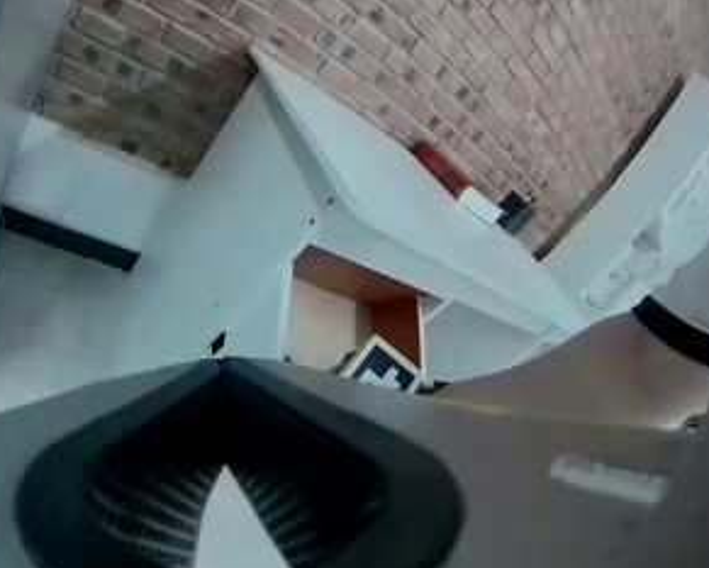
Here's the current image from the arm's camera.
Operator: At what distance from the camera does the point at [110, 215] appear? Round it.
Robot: 0.82 m
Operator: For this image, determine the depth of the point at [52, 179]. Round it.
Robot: 0.67 m
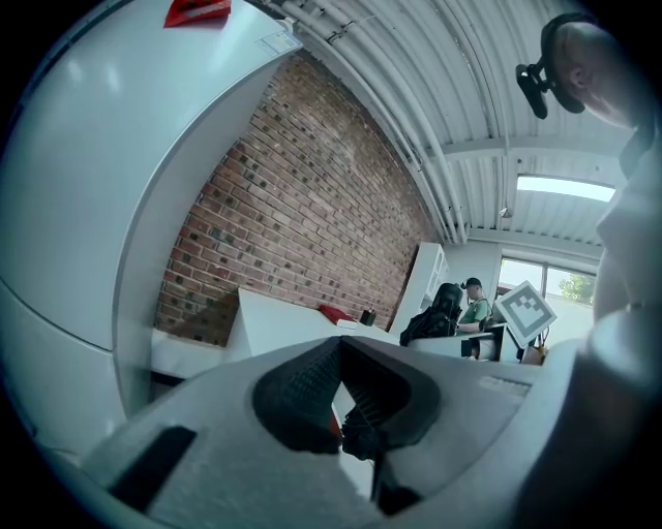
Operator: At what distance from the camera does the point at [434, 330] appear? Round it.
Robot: 0.19 m
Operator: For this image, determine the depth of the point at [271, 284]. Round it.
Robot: 0.91 m
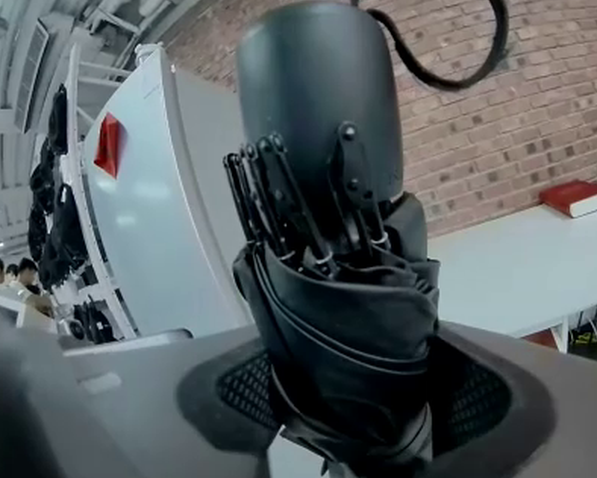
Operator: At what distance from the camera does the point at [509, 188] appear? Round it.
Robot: 0.62 m
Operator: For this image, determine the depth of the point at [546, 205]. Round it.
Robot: 0.52 m
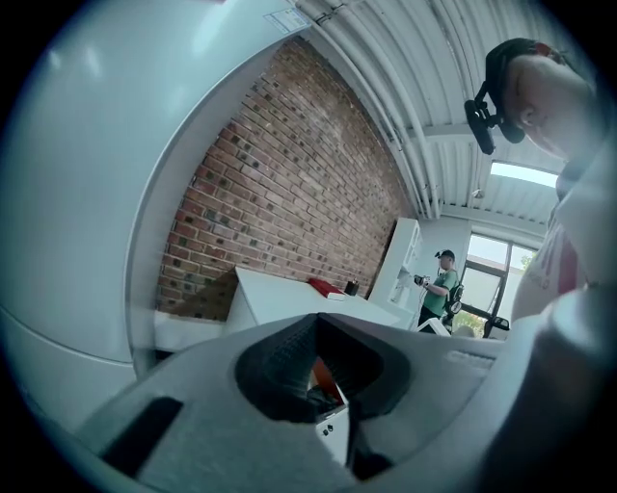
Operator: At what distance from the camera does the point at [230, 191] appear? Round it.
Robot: 0.69 m
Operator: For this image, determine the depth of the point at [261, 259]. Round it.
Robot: 0.89 m
